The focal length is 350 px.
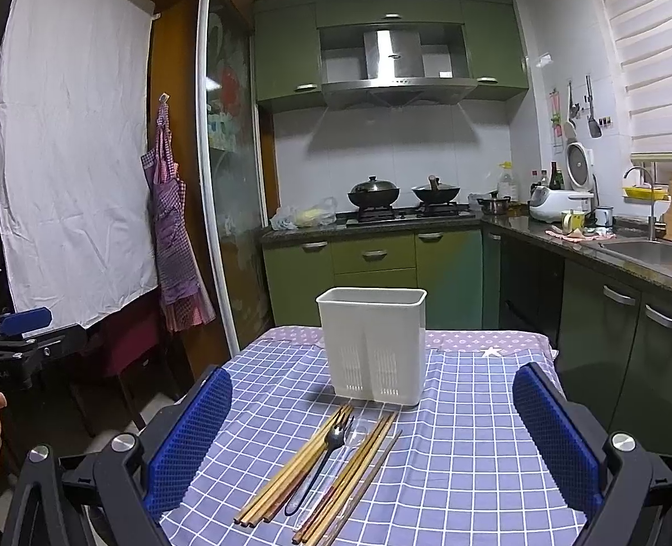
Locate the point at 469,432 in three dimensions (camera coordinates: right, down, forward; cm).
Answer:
(16.5, 20.3, 38.1)

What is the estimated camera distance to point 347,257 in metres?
1.96

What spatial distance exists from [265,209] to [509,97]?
1.90 metres

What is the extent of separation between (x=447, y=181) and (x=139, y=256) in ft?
6.58

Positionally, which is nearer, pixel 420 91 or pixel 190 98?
pixel 190 98

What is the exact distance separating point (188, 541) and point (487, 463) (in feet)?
1.11

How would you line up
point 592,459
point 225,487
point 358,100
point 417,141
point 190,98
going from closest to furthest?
point 592,459
point 225,487
point 190,98
point 358,100
point 417,141

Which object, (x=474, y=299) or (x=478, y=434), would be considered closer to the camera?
(x=478, y=434)

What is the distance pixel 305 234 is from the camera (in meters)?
1.95

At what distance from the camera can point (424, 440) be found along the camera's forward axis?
1.262 feet

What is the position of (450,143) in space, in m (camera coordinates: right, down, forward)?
(0.800, -0.929, 2.256)

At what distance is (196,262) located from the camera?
1473 millimetres

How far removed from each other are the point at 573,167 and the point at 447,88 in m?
0.90

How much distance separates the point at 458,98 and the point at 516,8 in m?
0.84

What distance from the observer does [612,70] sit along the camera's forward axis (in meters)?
1.04

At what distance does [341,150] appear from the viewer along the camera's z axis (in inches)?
91.64

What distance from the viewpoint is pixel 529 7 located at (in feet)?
5.04

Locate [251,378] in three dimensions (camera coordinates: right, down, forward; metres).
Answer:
(-0.154, 0.189, 0.591)

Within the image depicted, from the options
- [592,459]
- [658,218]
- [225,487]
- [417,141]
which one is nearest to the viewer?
[592,459]

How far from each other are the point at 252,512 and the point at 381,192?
1906 mm

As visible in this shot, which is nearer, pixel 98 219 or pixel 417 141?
pixel 98 219

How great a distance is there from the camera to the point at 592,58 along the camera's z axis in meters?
1.15

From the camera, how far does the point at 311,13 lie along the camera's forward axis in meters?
1.74
